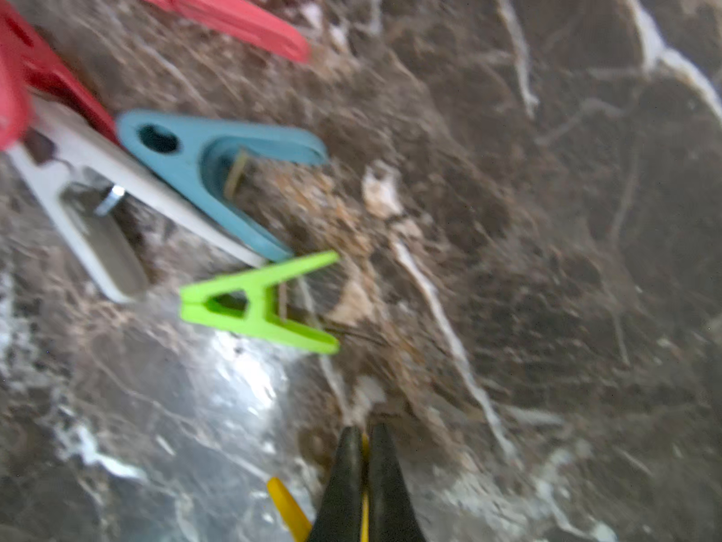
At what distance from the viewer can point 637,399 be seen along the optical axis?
10.7 cm

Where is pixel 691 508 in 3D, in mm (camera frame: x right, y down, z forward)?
(120, 81, 110)

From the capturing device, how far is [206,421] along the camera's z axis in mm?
102

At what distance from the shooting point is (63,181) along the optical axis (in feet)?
0.268

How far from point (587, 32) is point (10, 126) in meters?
0.163

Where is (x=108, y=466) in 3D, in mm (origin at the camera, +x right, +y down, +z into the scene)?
(-84, 60, 102)

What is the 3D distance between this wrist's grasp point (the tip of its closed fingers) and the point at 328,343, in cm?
3.1

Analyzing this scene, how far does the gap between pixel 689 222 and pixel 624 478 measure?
0.088 metres

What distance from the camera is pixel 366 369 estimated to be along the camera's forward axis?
10.3 cm

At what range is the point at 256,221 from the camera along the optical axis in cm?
9.9

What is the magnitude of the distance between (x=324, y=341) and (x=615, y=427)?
0.107m

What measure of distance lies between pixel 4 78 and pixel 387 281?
10.5 cm

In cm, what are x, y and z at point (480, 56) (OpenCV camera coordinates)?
(3.9, -6.6, 9.9)

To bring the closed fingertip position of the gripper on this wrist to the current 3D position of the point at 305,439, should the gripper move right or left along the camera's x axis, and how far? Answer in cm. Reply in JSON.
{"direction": "left", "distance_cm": 2.0}

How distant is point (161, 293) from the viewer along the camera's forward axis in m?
0.099

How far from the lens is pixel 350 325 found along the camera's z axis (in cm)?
10.2

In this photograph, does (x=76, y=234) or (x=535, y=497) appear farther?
(x=535, y=497)

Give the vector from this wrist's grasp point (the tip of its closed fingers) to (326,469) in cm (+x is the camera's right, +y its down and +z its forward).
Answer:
(-1.3, 1.3, 0.9)

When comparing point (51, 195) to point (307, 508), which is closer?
point (51, 195)

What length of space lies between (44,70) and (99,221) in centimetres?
4.0

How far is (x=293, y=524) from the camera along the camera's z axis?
93 millimetres

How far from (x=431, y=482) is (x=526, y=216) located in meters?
0.091

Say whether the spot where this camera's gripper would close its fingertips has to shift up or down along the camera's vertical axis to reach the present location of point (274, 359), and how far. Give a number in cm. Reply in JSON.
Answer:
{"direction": "up", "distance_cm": 2.3}

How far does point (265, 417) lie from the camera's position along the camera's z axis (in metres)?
0.103
